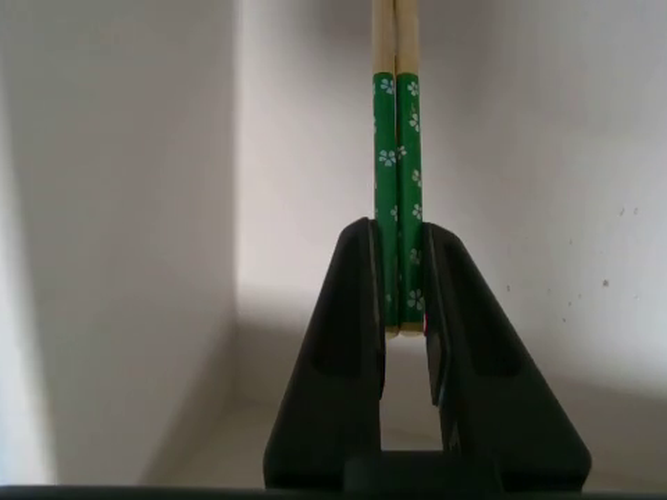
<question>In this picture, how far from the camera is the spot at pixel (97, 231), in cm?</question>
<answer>17.0 centimeters</answer>
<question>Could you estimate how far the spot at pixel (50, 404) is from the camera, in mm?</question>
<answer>161 millimeters</answer>
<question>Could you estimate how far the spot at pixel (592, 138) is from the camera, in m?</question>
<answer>0.208 meters</answer>
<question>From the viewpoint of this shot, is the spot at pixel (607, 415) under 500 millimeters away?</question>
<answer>Yes</answer>
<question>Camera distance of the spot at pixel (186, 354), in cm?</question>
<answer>23.8 centimeters</answer>
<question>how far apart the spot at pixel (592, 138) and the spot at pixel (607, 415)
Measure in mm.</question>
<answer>151 millimeters</answer>
